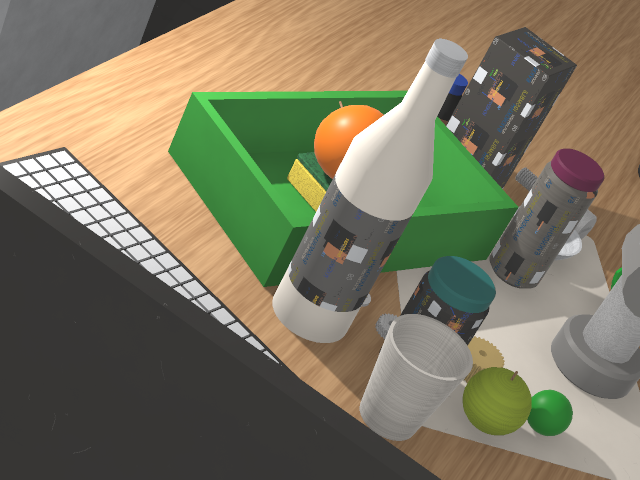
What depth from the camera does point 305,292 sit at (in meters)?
1.189

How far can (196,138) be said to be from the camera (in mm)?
1312

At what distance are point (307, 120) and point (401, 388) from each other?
405 millimetres

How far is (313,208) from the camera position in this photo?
1369 millimetres

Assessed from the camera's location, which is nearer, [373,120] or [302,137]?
[373,120]

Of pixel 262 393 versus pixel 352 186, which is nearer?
pixel 262 393

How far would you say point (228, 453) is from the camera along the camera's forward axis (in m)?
0.880

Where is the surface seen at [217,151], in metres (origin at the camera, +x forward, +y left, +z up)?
(1.286, 0.099, 0.085)

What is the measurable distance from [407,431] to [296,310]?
15.0 cm

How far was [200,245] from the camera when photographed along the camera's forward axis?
1257 mm

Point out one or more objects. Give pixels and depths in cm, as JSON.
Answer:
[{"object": "bottle", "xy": [367, 207], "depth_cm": 112.6}, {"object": "box", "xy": [509, 100], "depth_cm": 142.0}]

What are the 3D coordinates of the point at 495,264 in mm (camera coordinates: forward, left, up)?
(1412, -186, -26)

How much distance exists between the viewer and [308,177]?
4.490 ft

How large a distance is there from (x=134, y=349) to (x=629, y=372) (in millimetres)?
609

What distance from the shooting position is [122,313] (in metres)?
0.875

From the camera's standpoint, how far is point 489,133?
1.446 meters

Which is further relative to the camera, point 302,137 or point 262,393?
point 302,137

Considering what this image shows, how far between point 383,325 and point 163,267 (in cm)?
21.9
